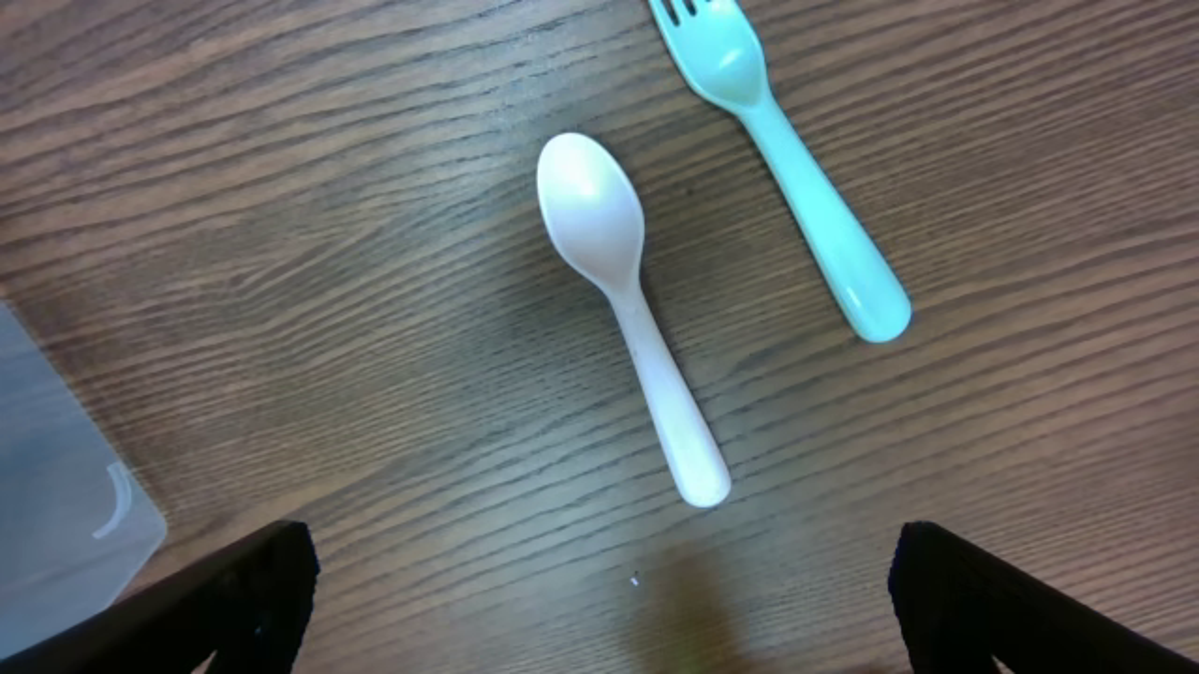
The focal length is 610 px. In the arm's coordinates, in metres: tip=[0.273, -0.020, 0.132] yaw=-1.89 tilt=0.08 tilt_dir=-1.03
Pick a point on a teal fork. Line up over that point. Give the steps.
Teal fork: pixel (709, 36)
Where the gripper would land: (575, 292)
Gap right in the picture ≈ 0.042 m
Gap up in the picture ≈ 0.086 m
Picture right, in the arm's axes = (cos(yaw), sin(yaw)) = (cos(-1.89), sin(-1.89)) = (-0.314, -0.949)
Picture up, in the arm's axes = (-sin(yaw), cos(yaw)) = (0.949, -0.314)
Move = gap right × picture right + gap up × picture up = 0.042 × (-0.314, -0.949) + 0.086 × (0.949, -0.314) = (0.068, -0.067) m
Goal = tip + move = (0.273, -0.020) + (0.068, -0.067) = (0.341, -0.087) m
Length of the move = √(0.068² + (-0.067)²) = 0.095 m
Lined up before the move (within 0.02 m)? 0.095 ≥ 0.02, so no
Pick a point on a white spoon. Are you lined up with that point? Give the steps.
White spoon: pixel (592, 214)
Where the gripper would land: (575, 292)
Gap right in the picture ≈ 0.005 m
Gap up in the picture ≈ 0.031 m
Picture right, in the arm's axes = (cos(yaw), sin(yaw)) = (cos(-1.89), sin(-1.89)) = (-0.314, -0.949)
Picture up, in the arm's axes = (-sin(yaw), cos(yaw)) = (0.949, -0.314)
Move = gap right × picture right + gap up × picture up = 0.005 × (-0.314, -0.949) + 0.031 × (0.949, -0.314) = (0.028, -0.014) m
Goal = tip + move = (0.273, -0.020) + (0.028, -0.014) = (0.301, -0.034) m
Length of the move = √(0.028² + (-0.014)²) = 0.031 m
Lined up (within 0.02 m)? 0.031 ≥ 0.02, so no
